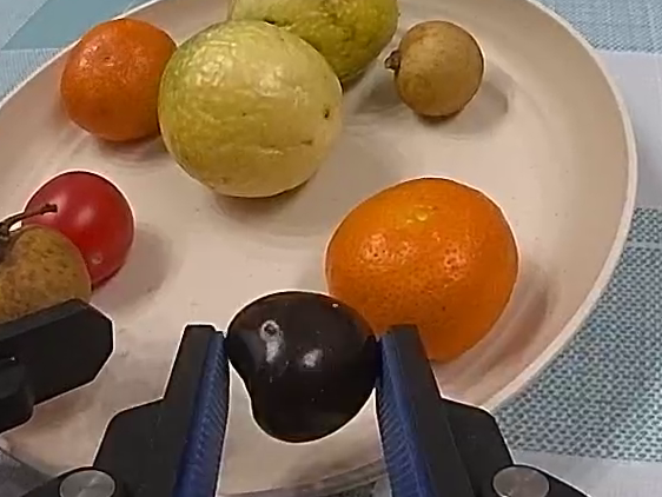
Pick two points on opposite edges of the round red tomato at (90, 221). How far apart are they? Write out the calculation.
True size ≈ 3.1 cm
Edge pixels: (50, 180), (125, 258)
Apparent size = √((125 − 50)² + (258 − 180)²) = 108 px
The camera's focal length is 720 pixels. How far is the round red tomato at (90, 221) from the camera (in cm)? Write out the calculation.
Distance from the camera = focal length × true size ÷ apparent size = 720 × 3.1 ÷ 108 = 20.7 cm
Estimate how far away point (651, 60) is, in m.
0.229
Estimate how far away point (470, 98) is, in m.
0.220
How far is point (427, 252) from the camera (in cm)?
15.1
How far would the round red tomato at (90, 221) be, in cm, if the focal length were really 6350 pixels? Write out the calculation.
Distance from the camera = focal length × true size ÷ apparent size = 6350 × 3.1 ÷ 108 = 182.3 cm
